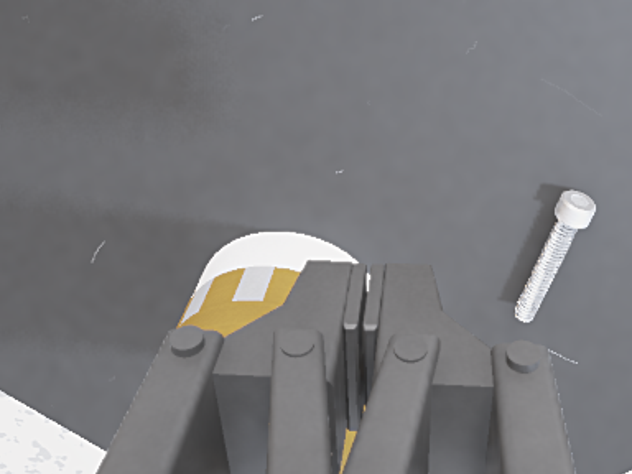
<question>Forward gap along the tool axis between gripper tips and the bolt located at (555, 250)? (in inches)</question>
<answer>Close to 2.5 inches.</answer>
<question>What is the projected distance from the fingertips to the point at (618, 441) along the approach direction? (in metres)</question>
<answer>Estimated 0.069 metres.</answer>
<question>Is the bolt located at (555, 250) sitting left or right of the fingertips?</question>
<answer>Confirmed: right.</answer>
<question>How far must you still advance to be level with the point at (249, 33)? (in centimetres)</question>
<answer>That'd be 7.5 centimetres.</answer>
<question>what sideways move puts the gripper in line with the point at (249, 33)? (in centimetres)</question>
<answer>Maybe 3.5 centimetres left.</answer>
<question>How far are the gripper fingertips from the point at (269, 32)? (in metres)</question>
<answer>The gap is 0.083 metres.</answer>
